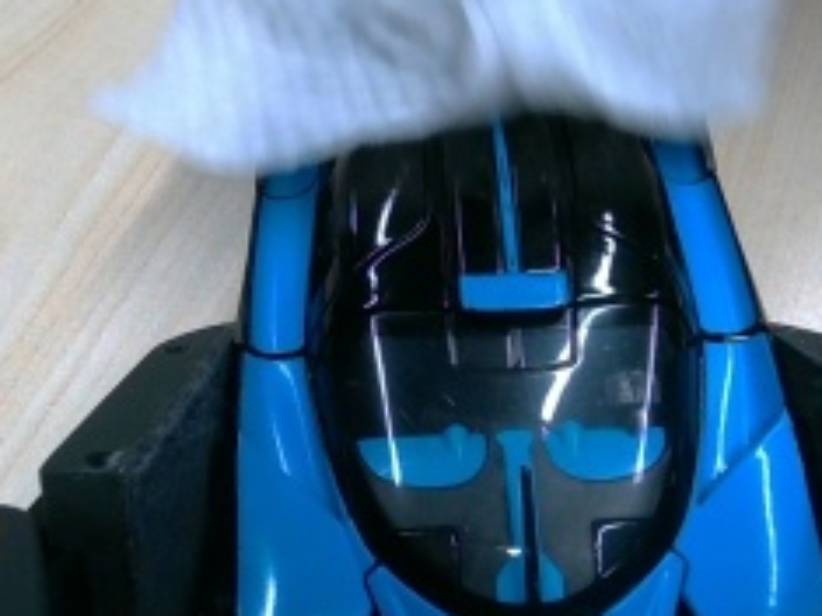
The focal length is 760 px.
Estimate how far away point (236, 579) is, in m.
0.069
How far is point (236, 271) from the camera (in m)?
0.122
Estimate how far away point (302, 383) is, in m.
0.076
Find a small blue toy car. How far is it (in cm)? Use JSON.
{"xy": [529, 572], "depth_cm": 6.7}
